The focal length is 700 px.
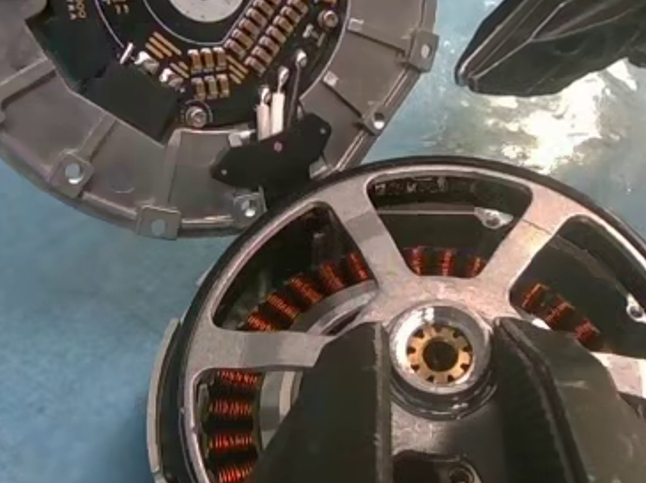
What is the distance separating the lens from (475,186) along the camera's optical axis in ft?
0.416

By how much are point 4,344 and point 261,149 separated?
0.064m

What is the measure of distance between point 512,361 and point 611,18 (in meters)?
0.136

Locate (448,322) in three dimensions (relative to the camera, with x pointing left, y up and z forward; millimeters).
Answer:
(-18, -12, 99)

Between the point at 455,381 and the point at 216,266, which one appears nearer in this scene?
the point at 455,381

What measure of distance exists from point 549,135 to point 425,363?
0.690ft

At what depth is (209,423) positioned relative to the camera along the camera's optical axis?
114mm

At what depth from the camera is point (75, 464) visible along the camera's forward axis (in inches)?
4.95

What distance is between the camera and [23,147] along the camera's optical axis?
0.123m

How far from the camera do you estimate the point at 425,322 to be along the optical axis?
0.100 m

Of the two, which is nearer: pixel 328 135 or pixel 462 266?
pixel 462 266

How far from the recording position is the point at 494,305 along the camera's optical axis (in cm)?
10.6

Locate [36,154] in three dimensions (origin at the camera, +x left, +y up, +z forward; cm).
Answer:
(5.0, 1.5, 12.5)

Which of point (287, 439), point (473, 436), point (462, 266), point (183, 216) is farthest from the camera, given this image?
point (183, 216)

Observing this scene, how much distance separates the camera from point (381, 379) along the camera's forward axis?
79mm

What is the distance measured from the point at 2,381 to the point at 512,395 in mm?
98

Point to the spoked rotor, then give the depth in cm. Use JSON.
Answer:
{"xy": [365, 245], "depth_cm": 11.6}

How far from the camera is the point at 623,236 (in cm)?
11.5
